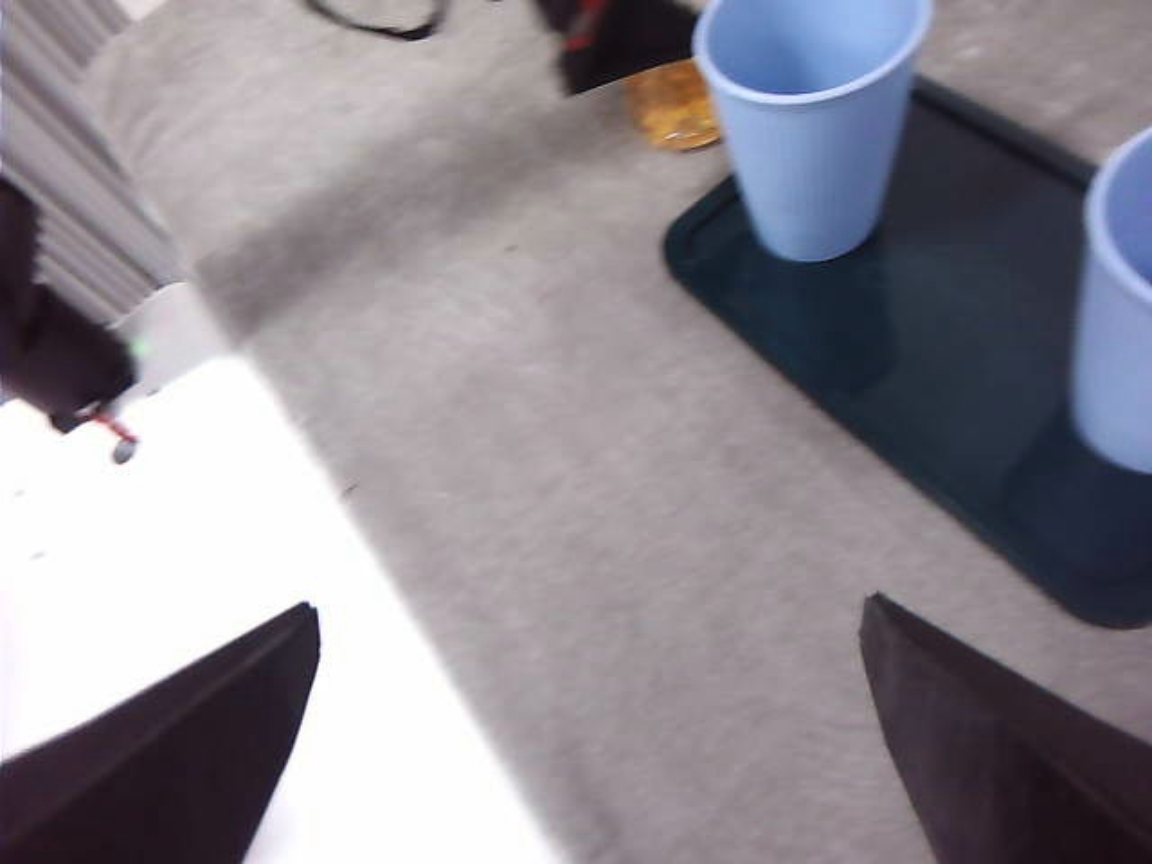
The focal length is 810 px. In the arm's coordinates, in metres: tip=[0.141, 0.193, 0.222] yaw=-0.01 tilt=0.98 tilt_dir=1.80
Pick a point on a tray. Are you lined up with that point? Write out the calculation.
Tray: pixel (900, 360)
Spot straight below the gripper: (773, 814)
Error right in the picture ≈ 0.074 m
Error up in the picture ≈ 0.175 m
Picture right, in the arm's axes = (cos(yaw), sin(yaw)) = (cos(-0.01), sin(-0.01)) = (1.000, -0.010)
Picture up, in the arm's axes = (-sin(yaw), cos(yaw)) = (0.010, 1.000)
Move = error right · picture right + error up · picture up = 0.074 · (1.000, -0.010) + 0.175 · (0.010, 1.000) = (0.076, 0.174) m
Goal = tip + move = (0.141, 0.193) + (0.076, 0.174) = (0.217, 0.367) m
Length of the move = √(0.076² + 0.174²) = 0.190 m
Lined up (within 0.02 m)? 0.190 ≥ 0.02, so no
